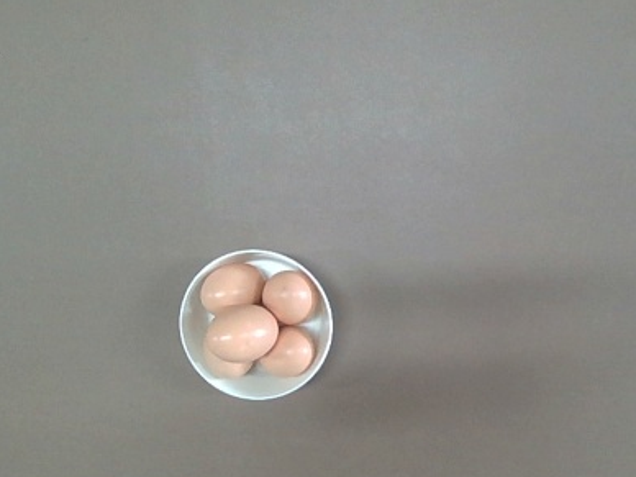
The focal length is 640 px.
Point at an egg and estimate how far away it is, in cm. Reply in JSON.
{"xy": [243, 330], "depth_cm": 47.0}
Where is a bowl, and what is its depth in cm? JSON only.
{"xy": [254, 384], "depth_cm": 50.7}
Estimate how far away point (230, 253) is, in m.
0.529
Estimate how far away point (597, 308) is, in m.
0.535
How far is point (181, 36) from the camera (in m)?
0.503
